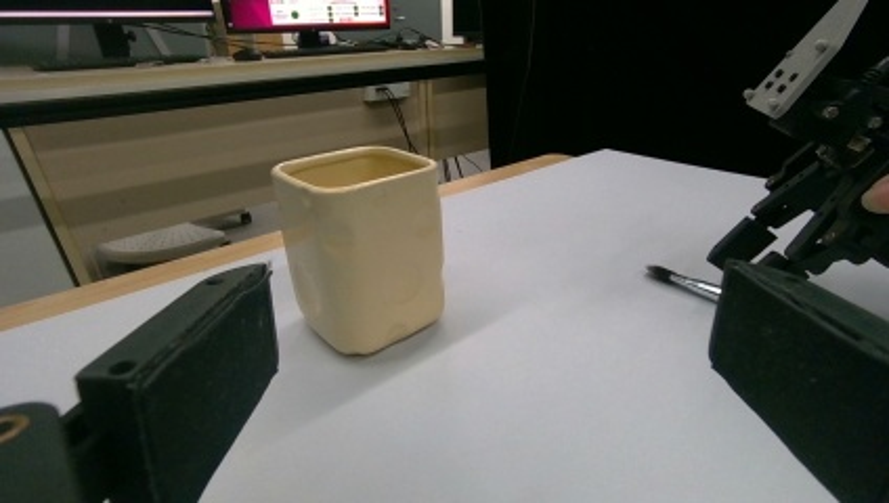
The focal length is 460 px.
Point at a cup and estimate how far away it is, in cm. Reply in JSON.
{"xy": [357, 193], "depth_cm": 23.0}
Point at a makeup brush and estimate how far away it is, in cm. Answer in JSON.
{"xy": [699, 288], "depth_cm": 32.6}
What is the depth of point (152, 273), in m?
0.430
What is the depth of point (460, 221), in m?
0.480
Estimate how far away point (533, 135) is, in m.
1.644
